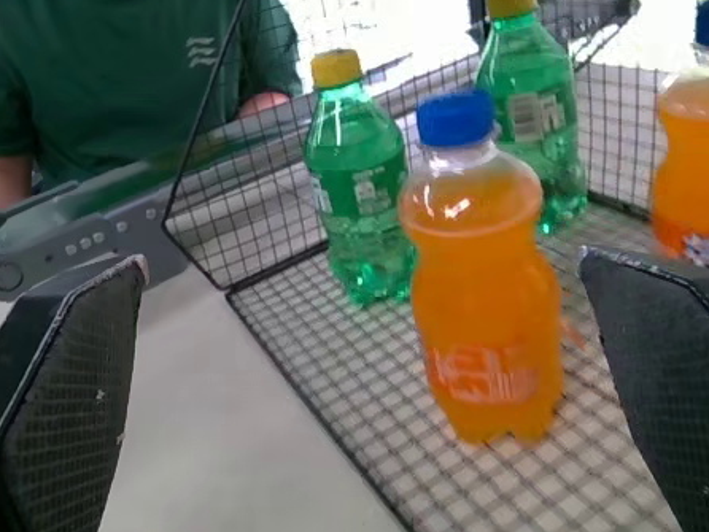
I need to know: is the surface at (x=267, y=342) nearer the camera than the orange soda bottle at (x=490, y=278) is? nope
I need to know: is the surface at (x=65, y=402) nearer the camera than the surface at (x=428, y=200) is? yep
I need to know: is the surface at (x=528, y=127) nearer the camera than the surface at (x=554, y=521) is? nope
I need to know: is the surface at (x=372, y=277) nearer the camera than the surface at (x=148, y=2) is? yep
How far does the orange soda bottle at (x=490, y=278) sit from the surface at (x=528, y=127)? 18.2cm
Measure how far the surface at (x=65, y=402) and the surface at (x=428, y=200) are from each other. 20.1cm
